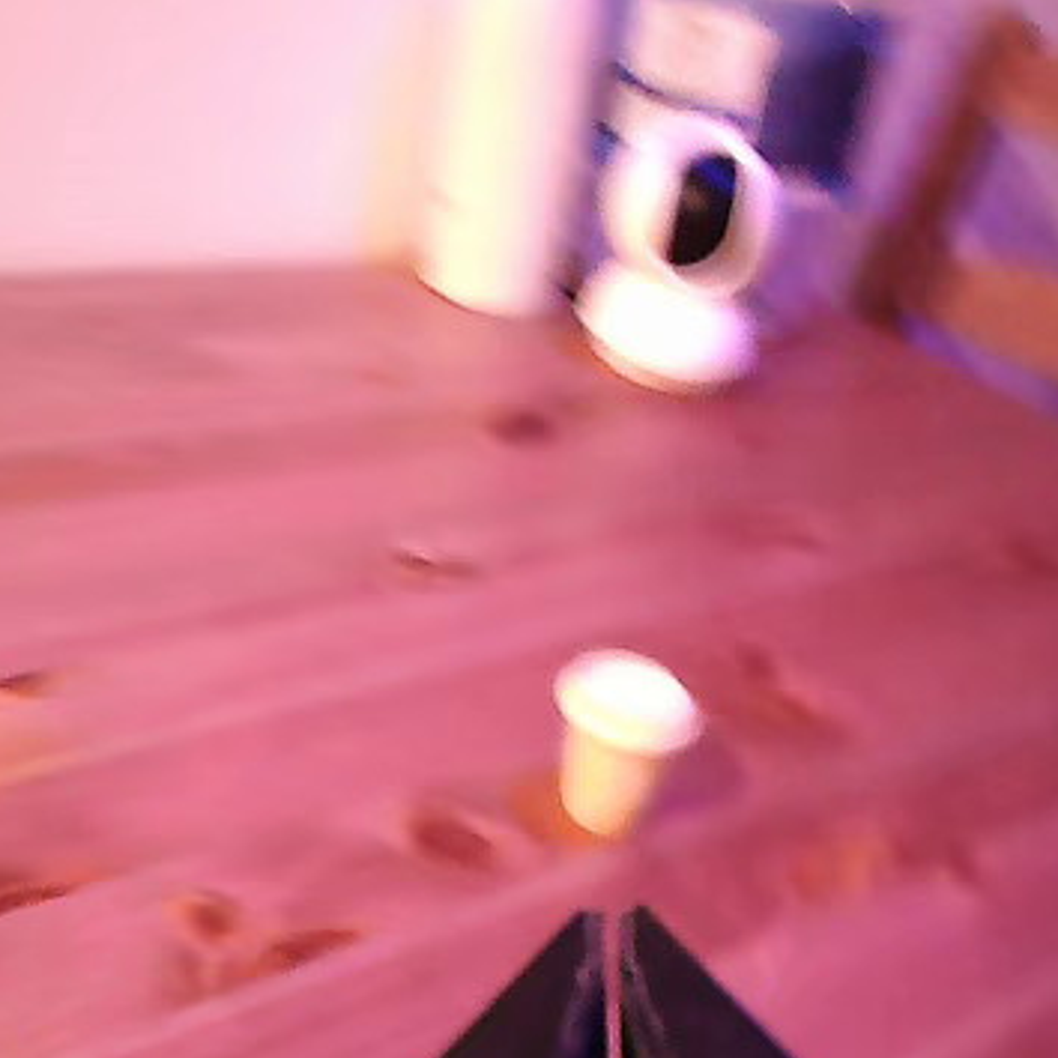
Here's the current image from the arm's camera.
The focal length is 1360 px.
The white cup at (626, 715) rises 4.3 cm from the work surface.
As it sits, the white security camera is 11.4 cm tall.
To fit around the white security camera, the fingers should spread 7.0 cm.
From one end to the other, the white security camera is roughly 12.4 cm.
